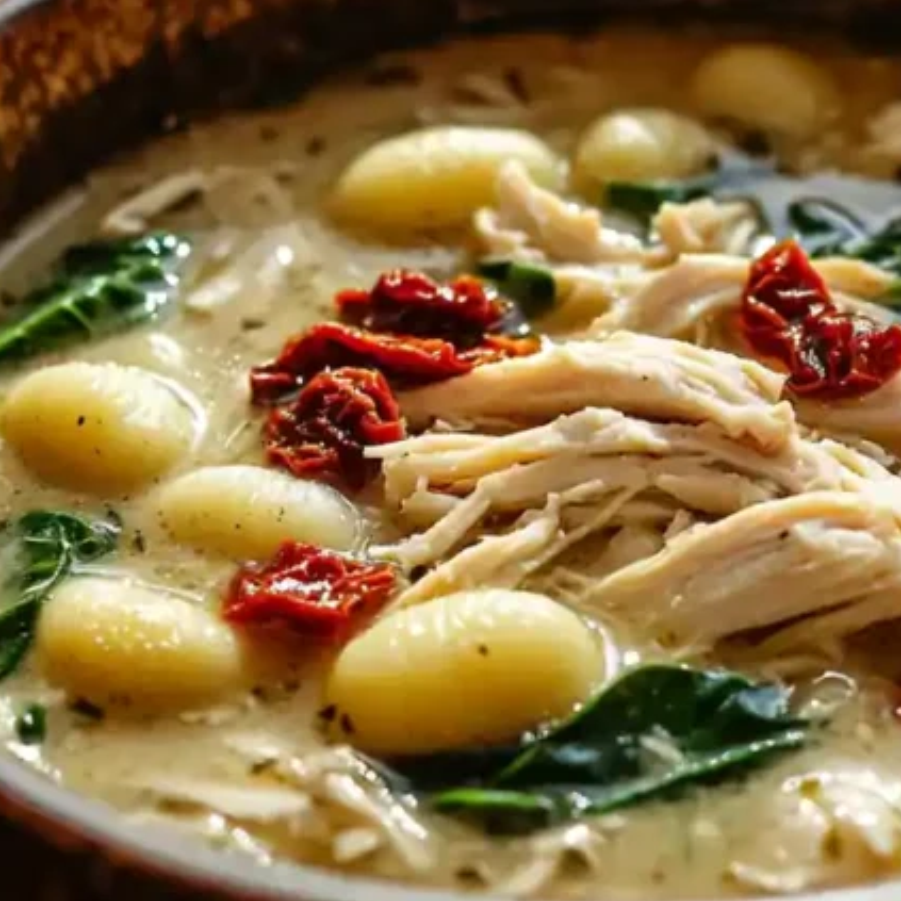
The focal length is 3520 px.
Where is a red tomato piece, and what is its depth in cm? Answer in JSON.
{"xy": [307, 593], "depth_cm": 34.9}
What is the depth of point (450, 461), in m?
0.359
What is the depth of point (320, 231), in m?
0.409
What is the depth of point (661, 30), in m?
0.439
